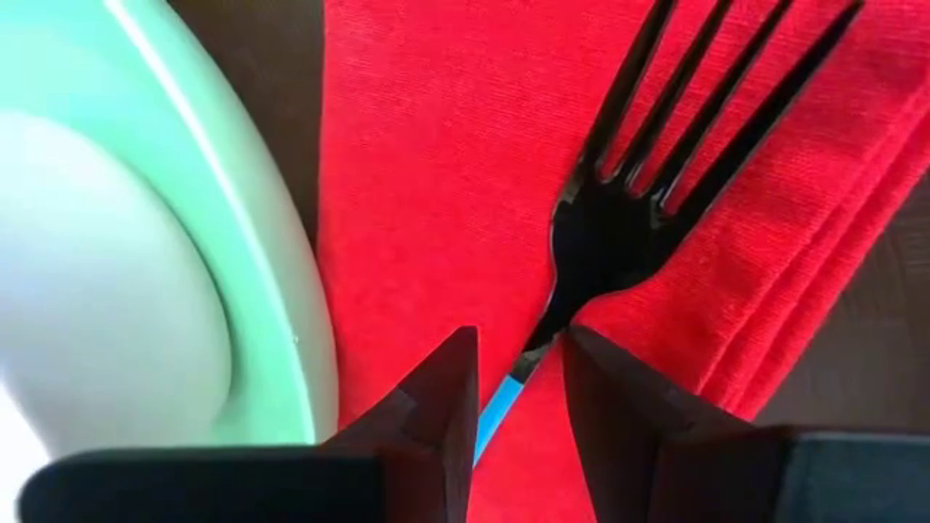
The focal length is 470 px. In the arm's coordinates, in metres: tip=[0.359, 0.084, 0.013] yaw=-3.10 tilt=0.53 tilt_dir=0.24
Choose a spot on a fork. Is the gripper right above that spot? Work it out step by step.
Fork: pixel (621, 231)
Where the gripper would land: (524, 336)
Error right in the image ≈ 0.018 m
Error up in the image ≈ 0.029 m
Image right, in the arm's axes = (cos(yaw), sin(yaw)) = (cos(-3.10), sin(-3.10)) = (-0.999, -0.042)
Image up, in the arm's axes = (-sin(yaw), cos(yaw)) = (0.042, -0.999)
Move = error right × image right + error up × image up = 0.018 × (-0.999, -0.042) + 0.029 × (0.042, -0.999) = (-0.017, -0.030) m
Target = tip + move = (0.359, 0.084) + (-0.017, -0.030) = (0.342, 0.054) m
Distance to move = √((-0.017)² + (-0.030)²) = 0.034 m
Lined up (within 0.02 m)? 0.034 ≥ 0.02, so no
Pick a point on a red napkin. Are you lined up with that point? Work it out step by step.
Red napkin: pixel (467, 84)
Where the gripper would land: (524, 336)
Error right in the image ≈ -0.016 m
Error up in the image ≈ 0.055 m
Image right, in the arm's axes = (cos(yaw), sin(yaw)) = (cos(-3.10), sin(-3.10)) = (-0.999, -0.042)
Image up, in the arm's axes = (-sin(yaw), cos(yaw)) = (0.042, -0.999)
Move = error right × image right + error up × image up = -0.016 × (-0.999, -0.042) + 0.055 × (0.042, -0.999) = (0.018, -0.054) m
Target = tip + move = (0.359, 0.084) + (0.018, -0.054) = (0.377, 0.030) m
Distance to move = √(0.018² + (-0.054)²) = 0.057 m
Lined up (within 0.02 m)? 0.057 ≥ 0.02, so no
